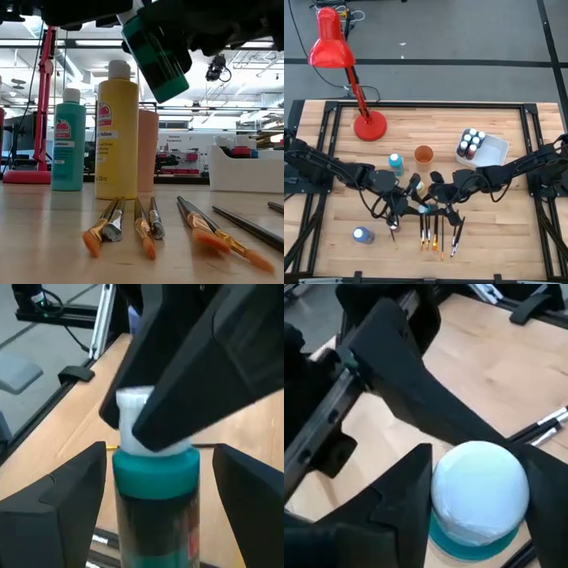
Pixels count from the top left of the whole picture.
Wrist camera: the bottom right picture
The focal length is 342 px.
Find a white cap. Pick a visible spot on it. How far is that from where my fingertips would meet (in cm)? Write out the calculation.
Where the fingertips would meet: at (477, 462), depth ≈ 11.0 cm
White cap: at (479, 488), depth ≈ 9.1 cm
Forward = object depth - fingertip depth = 9.1 - 11.0 = -1.9 cm
Right of the fingertips ≈ -0.1 cm
Down from the fingertips ≈ 0.4 cm
Total distance = √(forward² + right² + down²) = √((-1.9)² + (-0.1)² + 0.4²) = 1.9 cm
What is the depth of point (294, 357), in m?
0.139
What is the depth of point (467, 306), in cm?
53.4
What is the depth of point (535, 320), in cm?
43.6
